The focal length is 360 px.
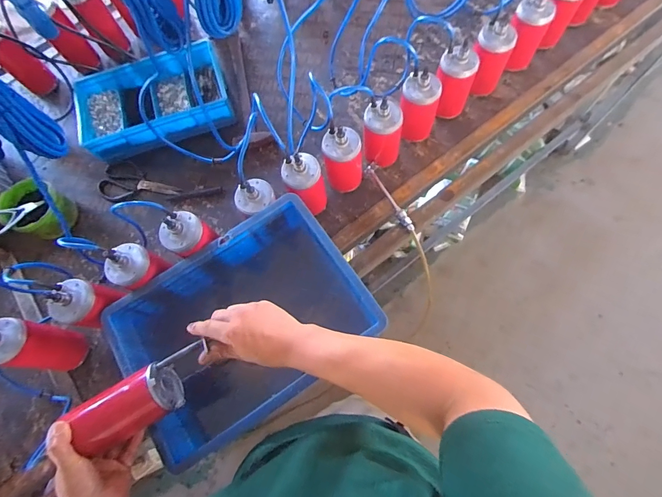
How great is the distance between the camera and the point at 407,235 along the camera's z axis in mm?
765

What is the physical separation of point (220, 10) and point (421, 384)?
21.84 inches

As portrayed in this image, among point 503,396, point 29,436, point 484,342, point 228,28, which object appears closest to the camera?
point 503,396

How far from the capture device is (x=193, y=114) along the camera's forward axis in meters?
0.816

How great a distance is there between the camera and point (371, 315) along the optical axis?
0.584 meters

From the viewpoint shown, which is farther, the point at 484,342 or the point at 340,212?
the point at 484,342

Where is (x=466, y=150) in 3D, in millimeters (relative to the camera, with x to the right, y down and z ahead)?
(308, -223, 823)

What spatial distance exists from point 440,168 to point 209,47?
0.612 m

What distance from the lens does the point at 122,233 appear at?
0.838m

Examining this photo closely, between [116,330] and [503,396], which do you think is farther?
[116,330]

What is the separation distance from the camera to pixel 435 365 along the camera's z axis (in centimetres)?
40.1

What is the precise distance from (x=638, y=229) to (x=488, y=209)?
63.2 cm

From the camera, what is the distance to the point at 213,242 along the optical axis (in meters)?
0.630

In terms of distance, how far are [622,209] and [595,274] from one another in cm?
30.8

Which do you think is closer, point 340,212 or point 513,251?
point 340,212

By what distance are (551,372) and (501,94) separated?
1.048 meters

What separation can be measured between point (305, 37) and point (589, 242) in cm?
132.4

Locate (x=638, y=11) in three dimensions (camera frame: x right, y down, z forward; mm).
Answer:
(763, -587, 896)

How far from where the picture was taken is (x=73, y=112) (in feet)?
2.771

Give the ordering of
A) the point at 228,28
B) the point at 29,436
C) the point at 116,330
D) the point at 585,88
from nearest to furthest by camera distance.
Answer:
the point at 228,28 < the point at 116,330 < the point at 29,436 < the point at 585,88

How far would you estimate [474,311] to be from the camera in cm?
142.9

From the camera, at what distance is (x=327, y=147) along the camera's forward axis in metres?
0.689

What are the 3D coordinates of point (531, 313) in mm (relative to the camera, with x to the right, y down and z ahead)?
(777, 252, 1402)
